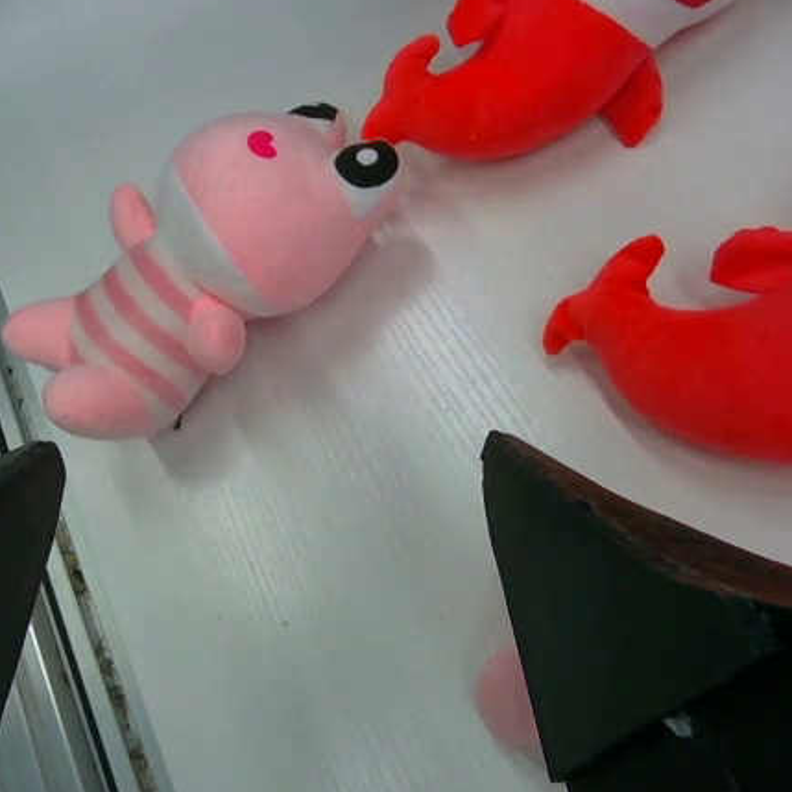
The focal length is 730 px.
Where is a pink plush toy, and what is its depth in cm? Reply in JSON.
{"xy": [264, 207], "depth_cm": 30.5}
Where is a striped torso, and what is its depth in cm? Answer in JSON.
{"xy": [130, 327], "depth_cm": 32.9}
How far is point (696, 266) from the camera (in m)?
0.330
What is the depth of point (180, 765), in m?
0.324
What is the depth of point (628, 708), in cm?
8.4
